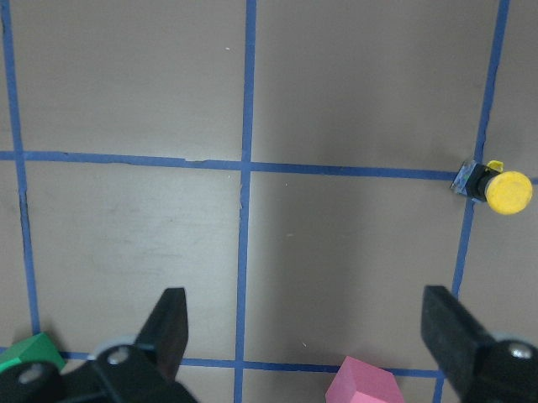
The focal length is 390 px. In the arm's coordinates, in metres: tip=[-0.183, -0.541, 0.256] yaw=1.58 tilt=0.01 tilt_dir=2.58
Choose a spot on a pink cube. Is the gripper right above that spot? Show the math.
Pink cube: at (361, 382)
Where the gripper would land: (291, 188)
Error right in the image ≈ 0.073 m
Error up in the image ≈ -0.205 m
Image right, in the arm's axes = (cos(yaw), sin(yaw)) = (cos(1.58), sin(1.58)) = (-0.009, 1.000)
Image up, in the arm's axes = (-sin(yaw), cos(yaw)) = (-1.000, -0.009)
Move = error right * image right + error up * image up = 0.073 * (-0.009, 1.000) + (-0.205) * (-1.000, -0.009) = (0.204, 0.075) m
Goal = tip + move = (-0.183, -0.541) + (0.204, 0.075) = (0.021, -0.466) m
Distance to move = sqrt(0.204^2 + 0.075^2) = 0.217 m
Lined up (within 0.02 m)? 0.217 >= 0.02, so no
